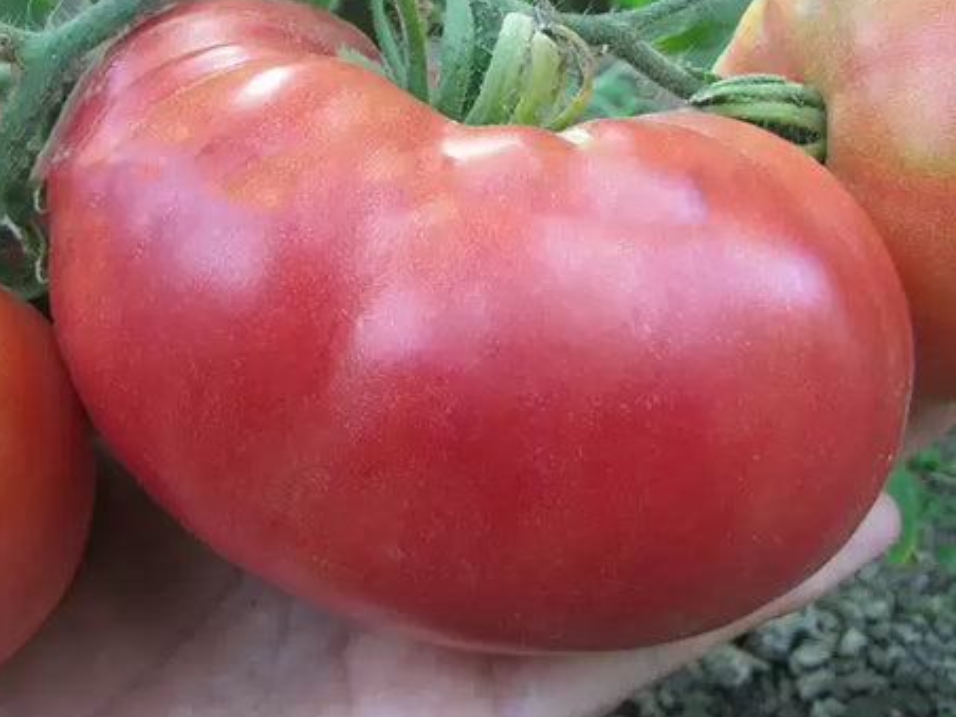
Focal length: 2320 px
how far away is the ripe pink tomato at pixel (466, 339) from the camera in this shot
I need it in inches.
Estimated at 11.9 inches.
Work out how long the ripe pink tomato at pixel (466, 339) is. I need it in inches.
Probably 4.6 inches.
